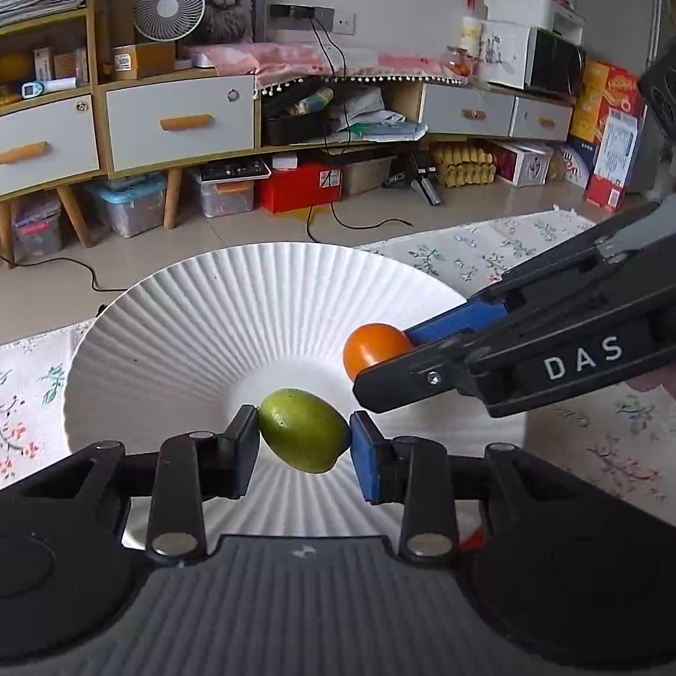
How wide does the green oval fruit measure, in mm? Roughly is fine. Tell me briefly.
32 millimetres, roughly.
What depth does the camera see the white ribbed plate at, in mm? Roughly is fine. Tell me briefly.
Roughly 238 millimetres from the viewpoint.
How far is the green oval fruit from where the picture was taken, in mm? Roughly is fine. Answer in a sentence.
The depth is 139 millimetres.
